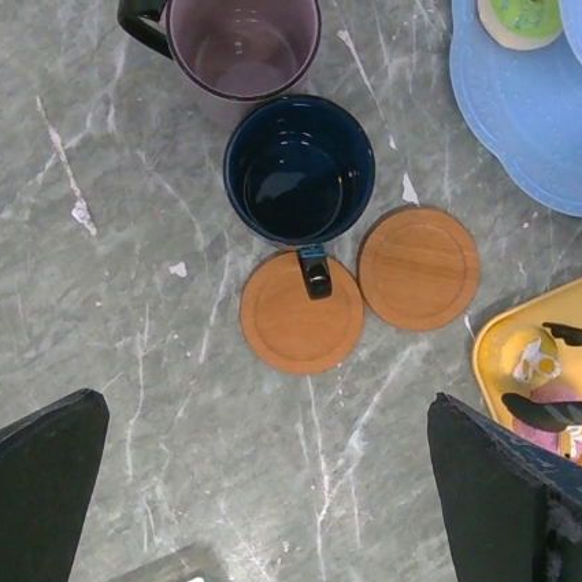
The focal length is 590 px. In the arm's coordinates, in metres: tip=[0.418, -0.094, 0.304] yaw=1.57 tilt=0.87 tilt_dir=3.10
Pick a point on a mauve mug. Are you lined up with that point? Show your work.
Mauve mug: pixel (238, 44)
Spot straight below the gripper: (261, 350)
Error right in the image ≈ -0.017 m
Error up in the image ≈ 0.213 m
Image right, in the arm's axes = (cos(yaw), sin(yaw)) = (cos(1.57), sin(1.57)) = (0.001, 1.000)
Image up, in the arm's axes = (-sin(yaw), cos(yaw)) = (-1.000, 0.001)
Move = error right × image right + error up × image up = -0.017 × (0.001, 1.000) + 0.213 × (-1.000, 0.001) = (-0.213, -0.017) m
Target = tip + move = (0.418, -0.094) + (-0.213, -0.017) = (0.205, -0.111) m
Length of the move = √((-0.213)² + (-0.017)²) = 0.214 m
Lined up (within 0.02 m)? 0.214 ≥ 0.02, so no
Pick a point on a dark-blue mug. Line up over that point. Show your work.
Dark-blue mug: pixel (299, 154)
Spot straight below the gripper: (261, 350)
Error right in the image ≈ 0.026 m
Error up in the image ≈ 0.140 m
Image right, in the arm's axes = (cos(yaw), sin(yaw)) = (cos(1.57), sin(1.57)) = (0.001, 1.000)
Image up, in the arm's axes = (-sin(yaw), cos(yaw)) = (-1.000, 0.001)
Move = error right × image right + error up × image up = 0.026 × (0.001, 1.000) + 0.140 × (-1.000, 0.001) = (-0.140, 0.026) m
Target = tip + move = (0.418, -0.094) + (-0.140, 0.026) = (0.278, -0.068) m
Length of the move = √((-0.140)² + 0.026²) = 0.142 m
Lined up before the move (within 0.02 m)? 0.142 ≥ 0.02, so no
